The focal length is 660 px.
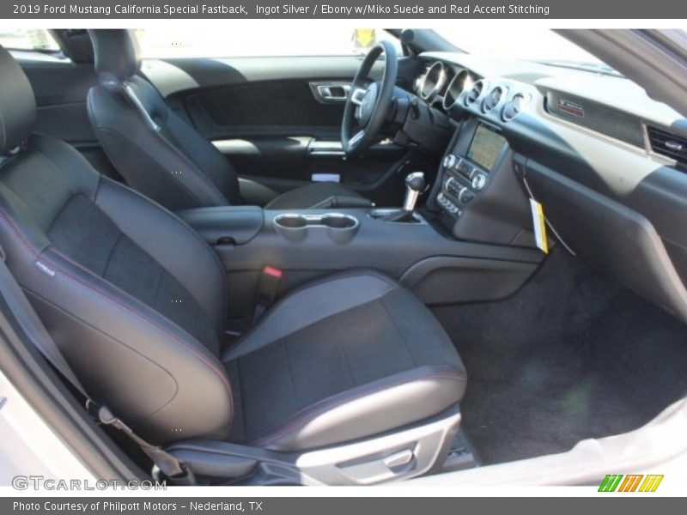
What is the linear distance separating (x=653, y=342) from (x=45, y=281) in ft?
5.48

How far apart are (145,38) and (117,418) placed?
165 centimetres

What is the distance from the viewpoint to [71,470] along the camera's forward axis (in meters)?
1.04

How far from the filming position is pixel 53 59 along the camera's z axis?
9.02ft

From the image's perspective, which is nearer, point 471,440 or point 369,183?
point 471,440

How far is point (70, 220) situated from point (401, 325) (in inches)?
30.5

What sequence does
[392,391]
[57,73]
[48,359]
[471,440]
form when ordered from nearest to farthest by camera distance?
[48,359]
[392,391]
[471,440]
[57,73]

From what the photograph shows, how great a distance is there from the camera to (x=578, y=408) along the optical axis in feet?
6.35

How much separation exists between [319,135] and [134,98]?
3.63 ft

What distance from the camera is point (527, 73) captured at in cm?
203

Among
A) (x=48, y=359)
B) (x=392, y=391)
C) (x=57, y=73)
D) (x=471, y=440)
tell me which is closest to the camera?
(x=48, y=359)

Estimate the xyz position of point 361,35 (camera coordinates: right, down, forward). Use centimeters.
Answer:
(8, -102, 304)

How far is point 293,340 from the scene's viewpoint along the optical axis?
1.61 m

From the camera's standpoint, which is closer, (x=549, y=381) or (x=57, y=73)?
(x=549, y=381)

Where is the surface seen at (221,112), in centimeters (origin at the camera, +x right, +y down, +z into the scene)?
(-57, -68, 308)

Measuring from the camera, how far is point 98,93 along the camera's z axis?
2.10 meters

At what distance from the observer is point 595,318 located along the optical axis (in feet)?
6.95

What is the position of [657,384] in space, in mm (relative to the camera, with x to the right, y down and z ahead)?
(900, 363, 1892)

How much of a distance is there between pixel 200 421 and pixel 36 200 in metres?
0.51

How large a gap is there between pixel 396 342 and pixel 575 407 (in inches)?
29.2

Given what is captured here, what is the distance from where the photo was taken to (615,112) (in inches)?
57.6

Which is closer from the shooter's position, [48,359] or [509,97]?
[48,359]

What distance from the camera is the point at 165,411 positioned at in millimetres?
1217
